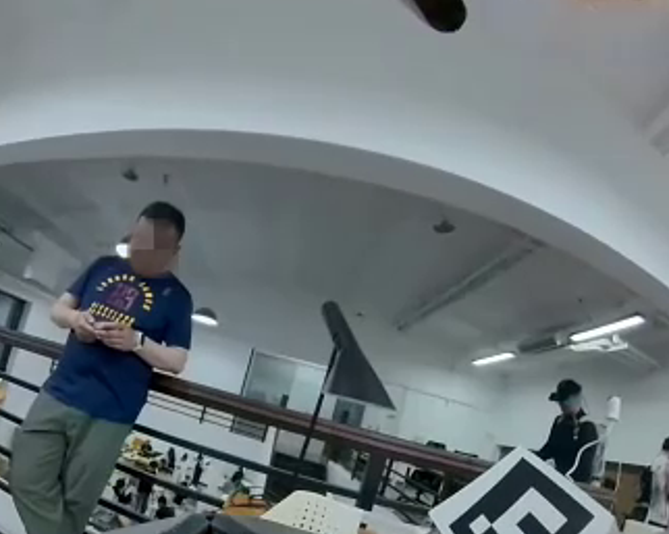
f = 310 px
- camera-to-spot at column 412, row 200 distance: 3.61 metres
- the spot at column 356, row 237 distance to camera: 4.28 metres
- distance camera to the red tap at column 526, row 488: red tap not found
